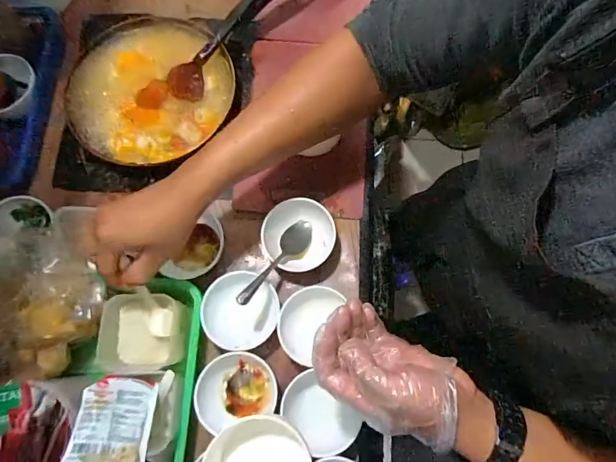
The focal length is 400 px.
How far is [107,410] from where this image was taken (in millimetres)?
428

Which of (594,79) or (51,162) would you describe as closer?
(594,79)

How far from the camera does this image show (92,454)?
0.402 metres

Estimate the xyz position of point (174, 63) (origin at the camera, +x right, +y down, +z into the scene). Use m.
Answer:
(-0.201, -0.253, 0.615)

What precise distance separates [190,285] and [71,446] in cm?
19.2

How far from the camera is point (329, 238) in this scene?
1.754ft

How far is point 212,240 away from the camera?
552 millimetres

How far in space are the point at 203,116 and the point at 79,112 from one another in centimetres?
17.3

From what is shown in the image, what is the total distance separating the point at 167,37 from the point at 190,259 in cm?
34.3

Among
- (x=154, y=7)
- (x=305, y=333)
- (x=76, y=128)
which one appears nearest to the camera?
(x=305, y=333)

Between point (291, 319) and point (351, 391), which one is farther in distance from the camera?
point (291, 319)

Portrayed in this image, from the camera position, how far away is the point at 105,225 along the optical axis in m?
0.395

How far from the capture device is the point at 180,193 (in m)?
0.406

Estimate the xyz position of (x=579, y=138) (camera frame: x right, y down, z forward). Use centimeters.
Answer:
(15.5, -5.3, 21.8)

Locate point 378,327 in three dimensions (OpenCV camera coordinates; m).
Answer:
(0.073, 0.099, 0.408)

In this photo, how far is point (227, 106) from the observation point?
0.581 m

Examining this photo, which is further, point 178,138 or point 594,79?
point 178,138

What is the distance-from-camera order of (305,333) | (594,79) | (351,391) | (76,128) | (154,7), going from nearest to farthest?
(594,79), (351,391), (305,333), (76,128), (154,7)

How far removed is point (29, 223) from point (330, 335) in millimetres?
457

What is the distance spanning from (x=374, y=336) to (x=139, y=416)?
26.6 cm

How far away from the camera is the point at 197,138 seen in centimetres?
57.8

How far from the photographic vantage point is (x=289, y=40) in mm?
640

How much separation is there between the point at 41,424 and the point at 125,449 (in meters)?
0.093
